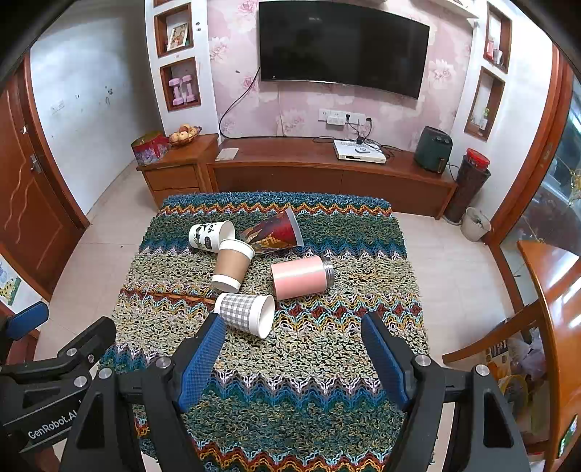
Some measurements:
**Question:** Who's closer to the camera, the dark speaker at <433, 149> or the brown paper cup at <232, 265>? Reply in plain English.
**Answer:** Out of the dark speaker at <433, 149> and the brown paper cup at <232, 265>, closest to the camera is the brown paper cup.

**Question:** distance camera the grey checked paper cup at <247, 314>
Reply in plain English.
**Answer:** Measured from the camera, the grey checked paper cup at <247, 314> is 325 millimetres away.

**Question:** Say which is nearer to the lens: the white box at <359, 150> or the pink tumbler at <299, 277>. Reply in plain English.
**Answer:** The white box at <359, 150> and the pink tumbler at <299, 277> differ in depth, and the closer of them is the pink tumbler.

**Question:** If you measured from the camera, would pixel <290, 327> or pixel <364, 184> be closer? Reply in plain English.
**Answer:** When pixel <290, 327> and pixel <364, 184> are compared by distance to the camera, the closer is pixel <290, 327>.

**Question:** distance camera the red printed cup at <273, 232>
Reply in plain English.
**Answer:** Measured from the camera, the red printed cup at <273, 232> is 425 millimetres away.

**Question:** Is the white panda cup at <211, 235> in front of pixel <253, 401>, as seen from the camera? Write 1 for yes and 0 for no.
**Answer:** 0

**Question:** Which of these is closer to the viewer: pixel <361, 430> or pixel <233, 121>? Reply in plain English.
**Answer:** Of pixel <233, 121> and pixel <361, 430>, the one nearer the lens is pixel <361, 430>.

